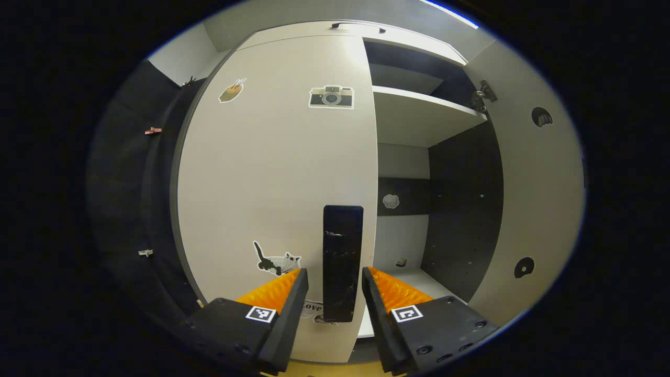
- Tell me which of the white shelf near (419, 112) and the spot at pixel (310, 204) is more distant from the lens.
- The white shelf near (419, 112)
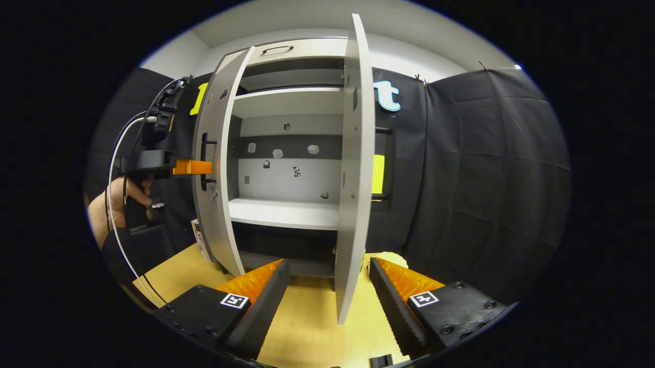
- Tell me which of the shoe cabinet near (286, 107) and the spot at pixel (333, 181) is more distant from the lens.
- The spot at pixel (333, 181)
